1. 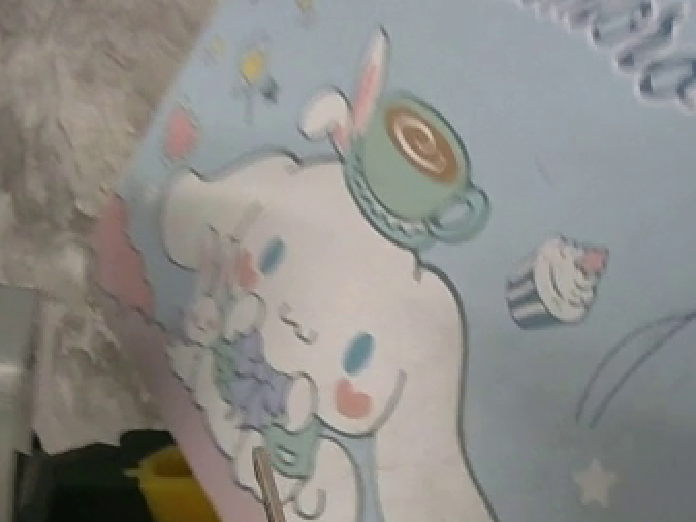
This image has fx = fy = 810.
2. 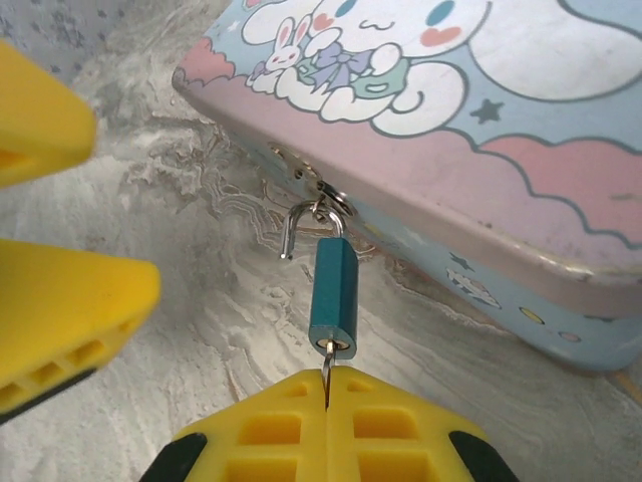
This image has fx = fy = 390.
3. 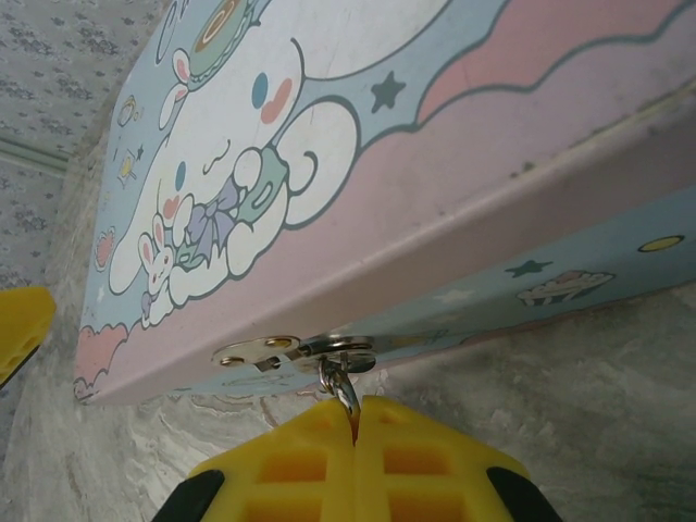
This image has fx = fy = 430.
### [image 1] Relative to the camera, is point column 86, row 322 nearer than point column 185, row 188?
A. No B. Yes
A. No

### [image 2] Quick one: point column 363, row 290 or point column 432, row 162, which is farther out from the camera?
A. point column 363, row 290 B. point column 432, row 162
A. point column 363, row 290

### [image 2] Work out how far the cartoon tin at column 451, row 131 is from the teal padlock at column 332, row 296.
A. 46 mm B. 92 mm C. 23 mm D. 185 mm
A. 46 mm

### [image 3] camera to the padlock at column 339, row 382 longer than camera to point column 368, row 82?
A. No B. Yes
B. Yes

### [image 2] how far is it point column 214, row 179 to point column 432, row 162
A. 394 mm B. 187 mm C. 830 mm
B. 187 mm

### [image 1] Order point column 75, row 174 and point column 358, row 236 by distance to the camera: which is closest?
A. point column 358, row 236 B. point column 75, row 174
A. point column 358, row 236

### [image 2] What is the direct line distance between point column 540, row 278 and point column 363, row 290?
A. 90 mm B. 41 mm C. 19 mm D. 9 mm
A. 90 mm

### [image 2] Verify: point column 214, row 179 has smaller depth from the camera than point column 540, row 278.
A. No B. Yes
A. No

